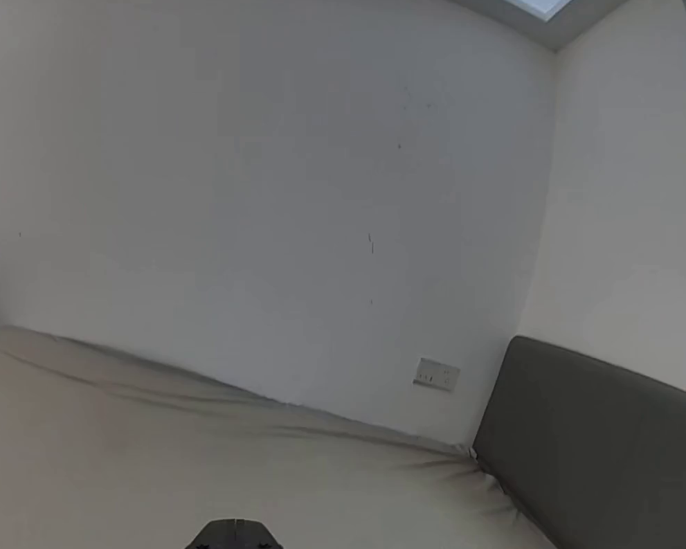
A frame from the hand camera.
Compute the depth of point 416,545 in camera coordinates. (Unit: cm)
69.9 centimetres.
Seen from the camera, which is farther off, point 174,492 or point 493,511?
Point 493,511.
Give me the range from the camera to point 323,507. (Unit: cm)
75.0 centimetres.
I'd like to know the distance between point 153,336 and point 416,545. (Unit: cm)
112.9 centimetres.
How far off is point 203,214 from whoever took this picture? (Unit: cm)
135.0 centimetres.
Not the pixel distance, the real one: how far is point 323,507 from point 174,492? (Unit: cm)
33.0 centimetres.
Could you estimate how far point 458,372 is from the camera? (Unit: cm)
149.5 centimetres.
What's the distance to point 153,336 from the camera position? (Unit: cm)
131.3 centimetres.
